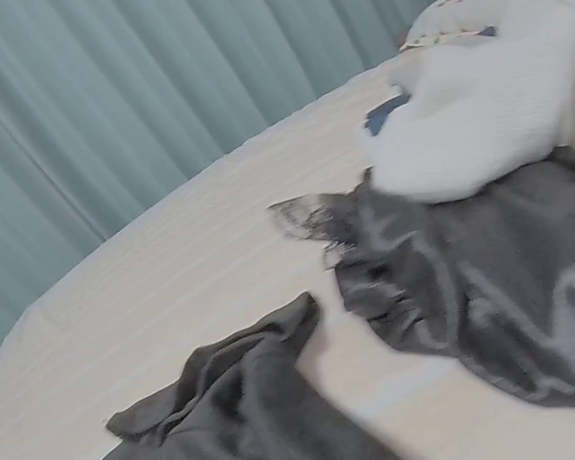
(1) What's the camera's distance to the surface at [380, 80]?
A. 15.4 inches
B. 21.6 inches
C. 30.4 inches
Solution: C.
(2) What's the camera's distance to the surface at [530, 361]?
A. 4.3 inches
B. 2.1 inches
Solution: A.
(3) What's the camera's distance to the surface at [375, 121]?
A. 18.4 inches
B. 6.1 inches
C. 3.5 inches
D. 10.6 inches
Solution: D.
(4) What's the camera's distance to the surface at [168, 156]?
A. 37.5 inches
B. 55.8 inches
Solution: B.
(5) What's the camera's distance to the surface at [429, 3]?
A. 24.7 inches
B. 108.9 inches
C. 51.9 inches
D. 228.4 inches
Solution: C.
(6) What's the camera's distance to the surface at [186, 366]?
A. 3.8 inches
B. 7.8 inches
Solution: B.
